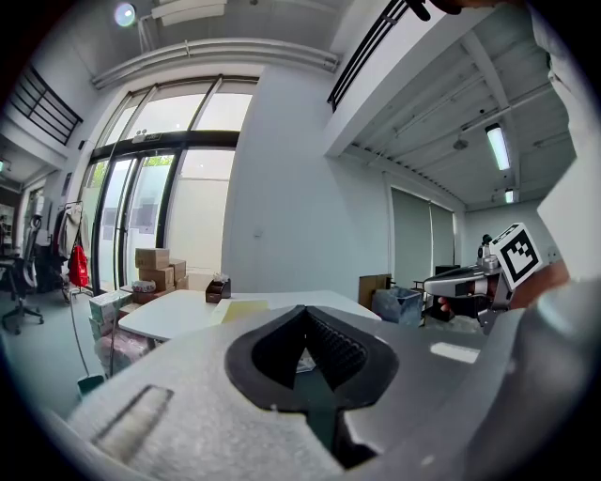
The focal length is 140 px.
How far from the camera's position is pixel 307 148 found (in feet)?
5.719

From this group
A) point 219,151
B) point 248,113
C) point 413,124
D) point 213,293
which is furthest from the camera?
point 219,151

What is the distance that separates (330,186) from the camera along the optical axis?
5.867 ft

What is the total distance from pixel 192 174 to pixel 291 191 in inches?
57.64

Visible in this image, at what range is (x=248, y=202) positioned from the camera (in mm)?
1494

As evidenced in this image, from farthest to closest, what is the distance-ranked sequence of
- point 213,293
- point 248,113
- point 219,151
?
1. point 219,151
2. point 248,113
3. point 213,293

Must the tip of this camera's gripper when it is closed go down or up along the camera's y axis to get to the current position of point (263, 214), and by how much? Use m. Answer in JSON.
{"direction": "up", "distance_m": 0.313}

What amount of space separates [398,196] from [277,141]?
2312 mm

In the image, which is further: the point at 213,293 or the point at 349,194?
the point at 349,194

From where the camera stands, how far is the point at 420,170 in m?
2.149

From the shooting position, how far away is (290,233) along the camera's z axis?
5.244 ft

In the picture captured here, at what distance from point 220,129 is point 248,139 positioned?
0.795 metres

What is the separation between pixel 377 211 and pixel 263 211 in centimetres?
164.6

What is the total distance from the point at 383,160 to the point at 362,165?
18.16 inches

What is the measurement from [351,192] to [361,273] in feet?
3.738

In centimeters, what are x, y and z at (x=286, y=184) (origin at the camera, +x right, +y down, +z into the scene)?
(-19.1, -63.9, 162.9)

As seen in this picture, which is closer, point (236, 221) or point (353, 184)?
point (236, 221)

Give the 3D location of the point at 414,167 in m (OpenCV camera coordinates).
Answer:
(2.110, -1.331, 2.111)

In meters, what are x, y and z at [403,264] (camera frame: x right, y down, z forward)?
(1.822, 0.481, 2.243)

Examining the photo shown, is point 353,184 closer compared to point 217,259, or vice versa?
point 217,259

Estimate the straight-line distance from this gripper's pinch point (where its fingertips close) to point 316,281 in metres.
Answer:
1.607

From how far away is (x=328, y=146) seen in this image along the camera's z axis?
1.697 metres

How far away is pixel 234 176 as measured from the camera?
1.456m

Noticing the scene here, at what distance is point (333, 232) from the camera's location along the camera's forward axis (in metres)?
1.750

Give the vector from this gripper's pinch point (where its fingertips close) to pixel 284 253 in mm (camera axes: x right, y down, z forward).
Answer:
(-217, 116, 1452)

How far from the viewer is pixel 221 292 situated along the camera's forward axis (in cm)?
69.9

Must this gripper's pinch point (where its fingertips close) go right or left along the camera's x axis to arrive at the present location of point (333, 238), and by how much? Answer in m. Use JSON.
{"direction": "right", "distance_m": 0.378}
